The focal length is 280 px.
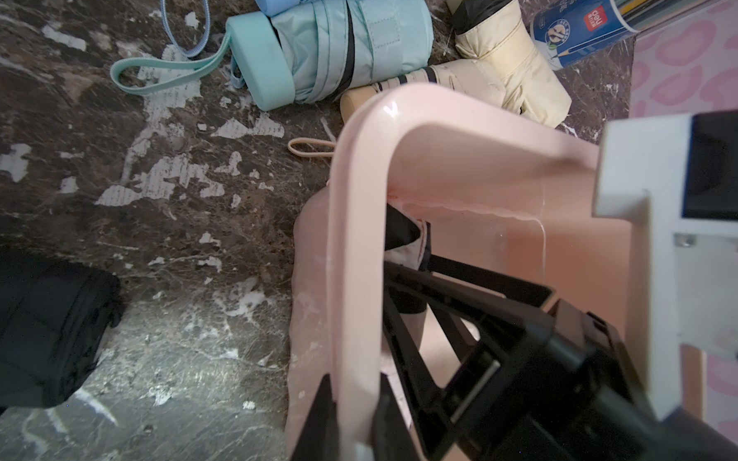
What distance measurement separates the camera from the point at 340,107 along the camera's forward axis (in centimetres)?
22.6

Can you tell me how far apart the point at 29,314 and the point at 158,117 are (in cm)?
11.5

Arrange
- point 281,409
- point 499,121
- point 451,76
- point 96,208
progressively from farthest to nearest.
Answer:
point 451,76 → point 281,409 → point 96,208 → point 499,121

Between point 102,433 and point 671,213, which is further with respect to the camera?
point 102,433

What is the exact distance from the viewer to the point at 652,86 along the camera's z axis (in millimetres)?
573

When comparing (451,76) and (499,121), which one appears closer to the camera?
(499,121)

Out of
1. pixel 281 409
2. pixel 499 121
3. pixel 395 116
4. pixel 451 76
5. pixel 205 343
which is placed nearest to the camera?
pixel 395 116

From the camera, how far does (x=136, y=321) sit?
0.525 feet

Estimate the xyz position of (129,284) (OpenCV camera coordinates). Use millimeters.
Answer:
(-145, 30, 159)

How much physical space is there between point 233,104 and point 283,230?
3.50 inches

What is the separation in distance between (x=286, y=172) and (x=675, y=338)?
0.205 m

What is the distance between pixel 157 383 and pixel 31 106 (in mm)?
161

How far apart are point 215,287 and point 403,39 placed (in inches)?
8.51

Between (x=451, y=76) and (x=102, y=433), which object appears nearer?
(x=102, y=433)

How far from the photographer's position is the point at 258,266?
195 millimetres

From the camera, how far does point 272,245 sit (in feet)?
0.656

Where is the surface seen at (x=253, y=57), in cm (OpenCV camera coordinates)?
(-7.1, -9.8, 16.5)

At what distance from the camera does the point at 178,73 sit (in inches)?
6.77

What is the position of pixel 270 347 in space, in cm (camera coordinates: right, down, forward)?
(-7.2, 8.0, 19.8)

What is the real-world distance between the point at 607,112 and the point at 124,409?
666 mm

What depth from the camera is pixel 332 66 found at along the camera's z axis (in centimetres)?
18.6

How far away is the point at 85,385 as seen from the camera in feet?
0.487

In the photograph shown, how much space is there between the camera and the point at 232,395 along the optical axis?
18.6 cm
